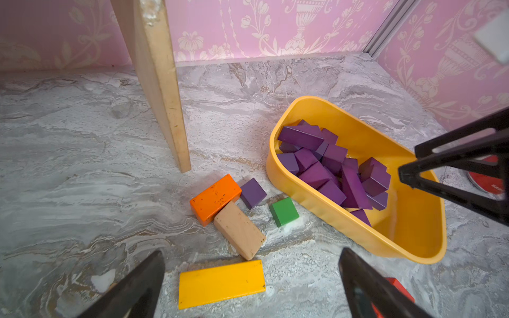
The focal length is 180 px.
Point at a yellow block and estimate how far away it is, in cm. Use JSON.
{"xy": [222, 283], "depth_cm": 19.0}
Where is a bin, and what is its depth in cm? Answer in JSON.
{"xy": [413, 234], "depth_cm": 24.6}
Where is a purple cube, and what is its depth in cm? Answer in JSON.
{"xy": [253, 193], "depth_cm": 24.8}
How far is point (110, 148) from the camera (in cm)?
25.3
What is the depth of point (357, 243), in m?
0.26
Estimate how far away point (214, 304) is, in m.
0.19
